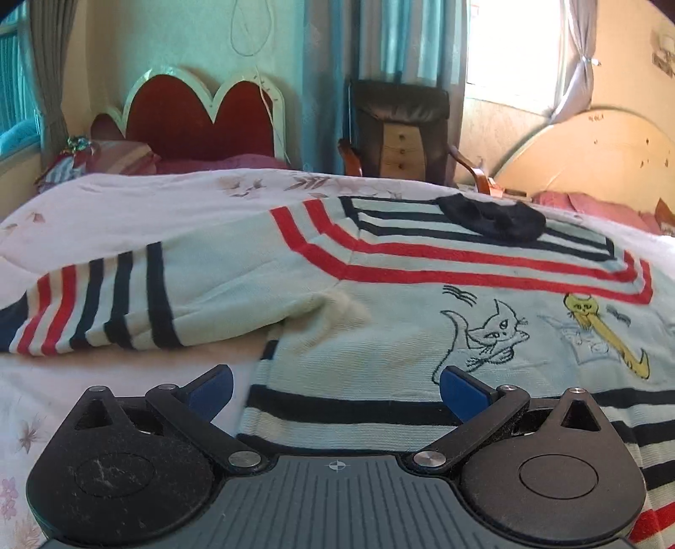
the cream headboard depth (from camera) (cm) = 123
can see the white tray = no
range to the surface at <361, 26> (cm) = 103
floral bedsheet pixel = <126, 202>
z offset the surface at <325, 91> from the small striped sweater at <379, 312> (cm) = 103
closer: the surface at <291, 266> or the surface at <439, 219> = surface at <291, 266>
